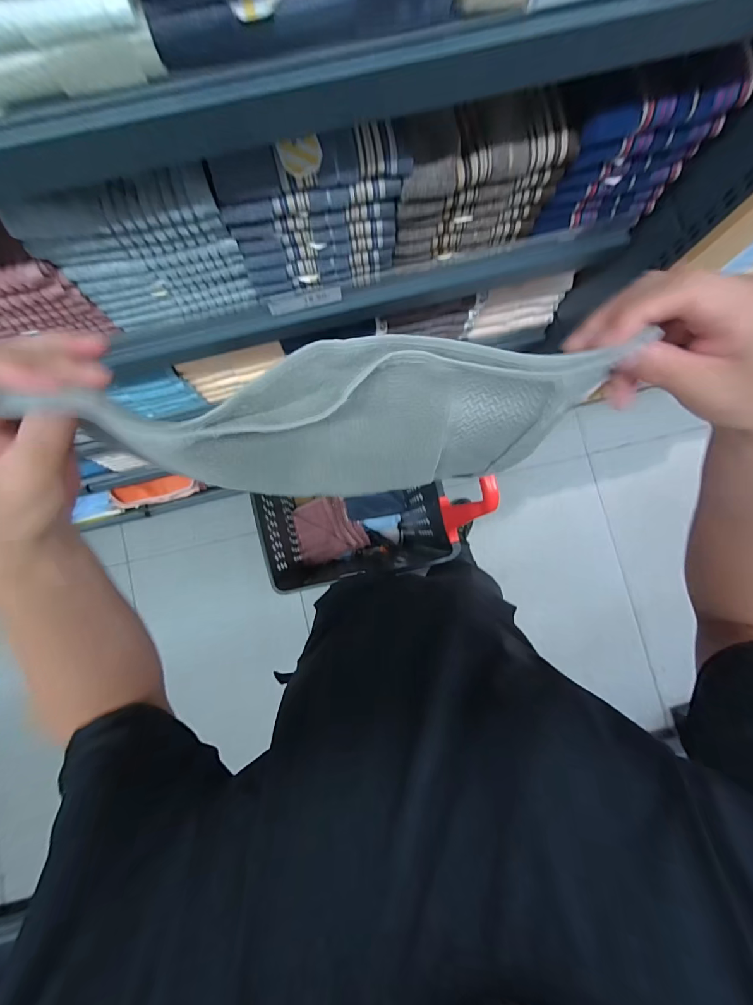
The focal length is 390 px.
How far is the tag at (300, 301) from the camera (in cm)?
53.8
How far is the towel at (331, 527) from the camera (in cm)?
132.2
